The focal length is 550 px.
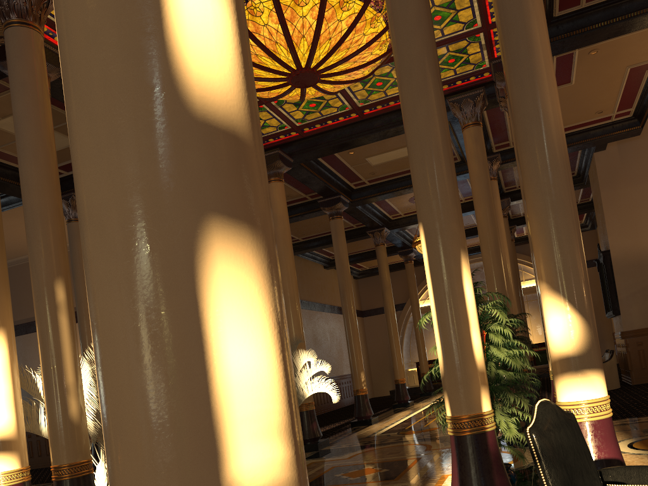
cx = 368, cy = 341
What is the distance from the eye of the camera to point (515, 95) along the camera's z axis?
4071mm

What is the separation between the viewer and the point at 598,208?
572 inches

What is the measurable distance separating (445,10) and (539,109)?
477 cm

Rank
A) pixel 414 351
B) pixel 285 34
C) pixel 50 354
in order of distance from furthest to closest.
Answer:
1. pixel 414 351
2. pixel 285 34
3. pixel 50 354

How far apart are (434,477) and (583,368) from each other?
119 inches

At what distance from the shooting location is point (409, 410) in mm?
16306

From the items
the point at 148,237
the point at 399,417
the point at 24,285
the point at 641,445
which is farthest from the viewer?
the point at 24,285

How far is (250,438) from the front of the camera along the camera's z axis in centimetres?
90

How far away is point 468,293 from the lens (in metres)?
4.19

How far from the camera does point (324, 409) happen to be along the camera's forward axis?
21.0 metres

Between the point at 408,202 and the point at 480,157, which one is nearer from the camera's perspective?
the point at 480,157

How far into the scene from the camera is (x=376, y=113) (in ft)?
34.2

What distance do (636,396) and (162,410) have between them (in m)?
11.9

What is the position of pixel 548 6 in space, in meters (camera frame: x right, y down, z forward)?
(2.55, -4.82, 7.92)

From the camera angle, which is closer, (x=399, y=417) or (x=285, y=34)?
(x=285, y=34)

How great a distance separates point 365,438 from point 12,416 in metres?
6.75

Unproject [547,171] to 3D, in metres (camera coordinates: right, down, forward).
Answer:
(1.28, -1.22, 3.95)

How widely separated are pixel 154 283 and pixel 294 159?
36.6 feet

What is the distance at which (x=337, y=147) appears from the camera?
11065mm

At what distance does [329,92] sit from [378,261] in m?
9.63

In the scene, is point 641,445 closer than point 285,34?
Yes

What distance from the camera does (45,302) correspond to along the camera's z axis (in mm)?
5371

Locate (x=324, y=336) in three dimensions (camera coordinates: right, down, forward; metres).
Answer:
(-1.74, -0.16, 22.18)
